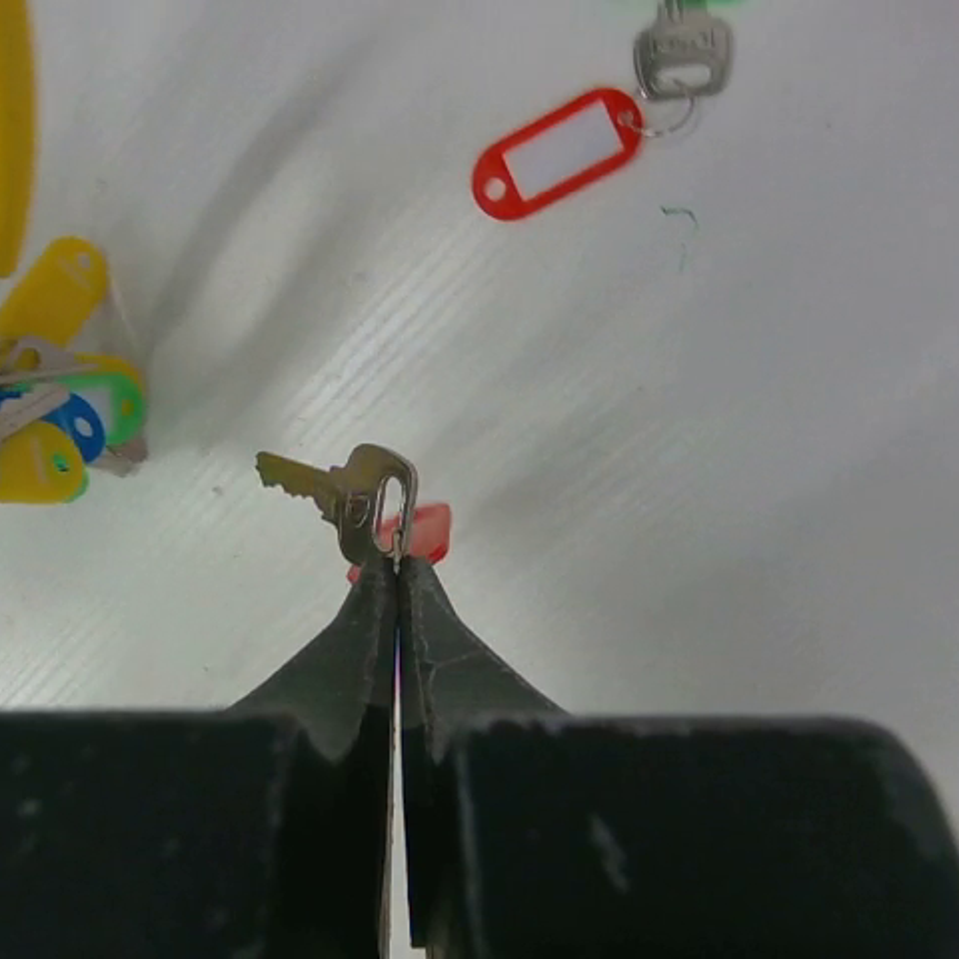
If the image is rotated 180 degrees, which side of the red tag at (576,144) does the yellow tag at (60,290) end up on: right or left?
Right.
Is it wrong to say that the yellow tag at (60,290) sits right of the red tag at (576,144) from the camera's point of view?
Yes.
